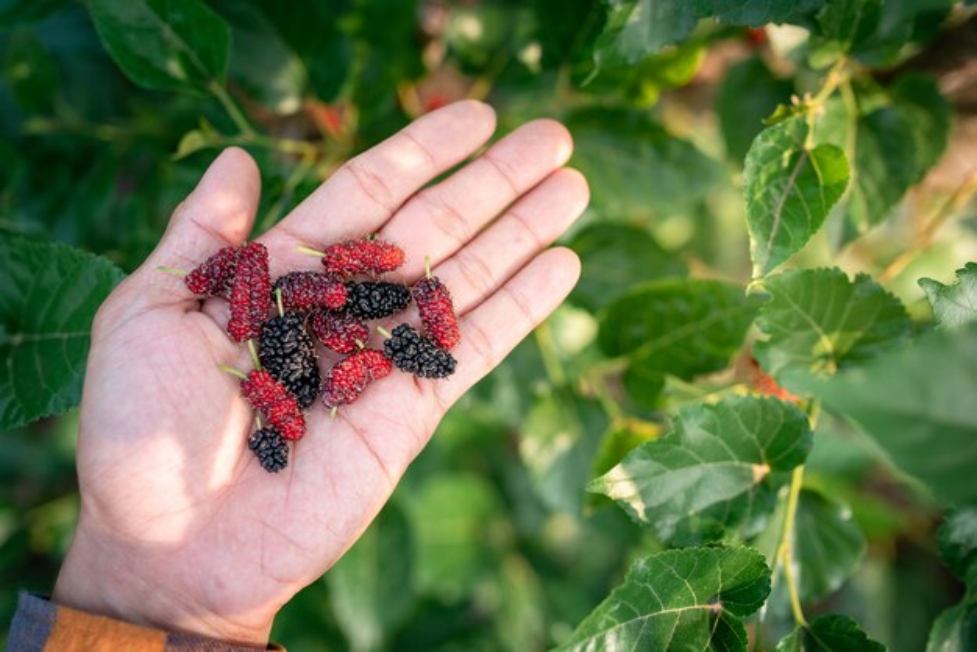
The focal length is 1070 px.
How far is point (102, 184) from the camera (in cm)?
38.7
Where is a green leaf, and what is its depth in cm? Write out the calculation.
Pixel: (707, 459)
Opposite edges: (589, 490), (806, 417)
Span in pixels = √((806 - 589)² + (490 - 417)²) = 229 px
Physical span ≈ 6.2 cm
Distance from the camera = focal length × physical span / span in pixels = 1070 × 6.2 / 229 = 29.0 cm
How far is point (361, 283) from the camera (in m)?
0.355
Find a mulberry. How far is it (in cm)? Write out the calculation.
Pixel: (250, 294)
Opposite edges: (244, 340), (256, 242)
Span in pixels = √((256 - 244)² + (340 - 242)²) = 99 px
Physical span ≈ 3.1 cm
Distance from the camera = focal length × physical span / span in pixels = 1070 × 3.1 / 99 = 33.5 cm
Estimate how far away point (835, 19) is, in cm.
30.4
